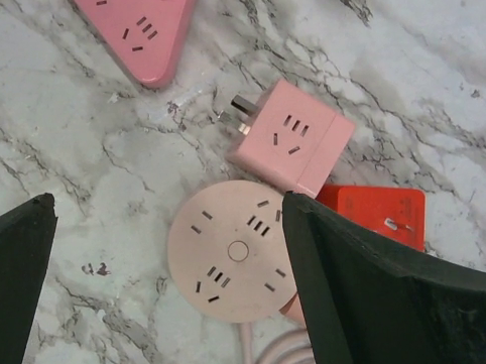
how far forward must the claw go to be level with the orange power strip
5.0 centimetres
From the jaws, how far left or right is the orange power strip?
right by 13.7 centimetres
